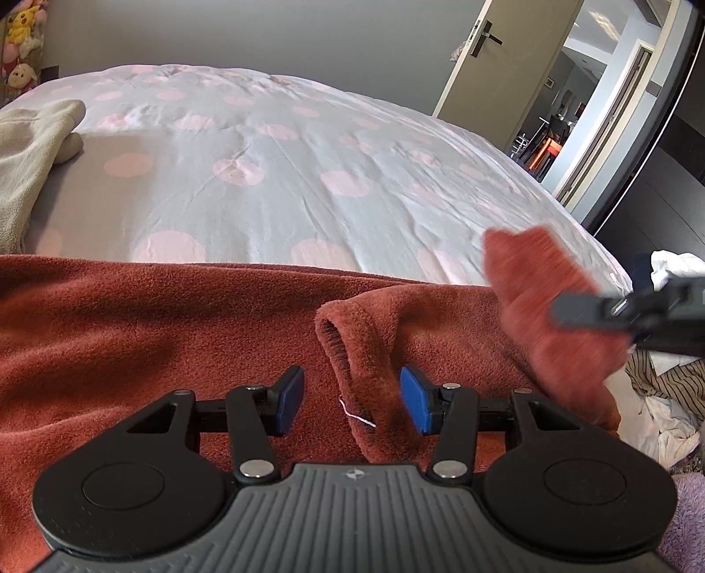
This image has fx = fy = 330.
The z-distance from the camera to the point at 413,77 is 1584 millimetres.
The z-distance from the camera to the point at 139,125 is 394 millimetres.
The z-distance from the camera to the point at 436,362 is 209 millimetres.
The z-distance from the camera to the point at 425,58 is 1505 millimetres.
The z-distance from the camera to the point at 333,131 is 600 millimetres.
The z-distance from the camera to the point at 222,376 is 185 millimetres.
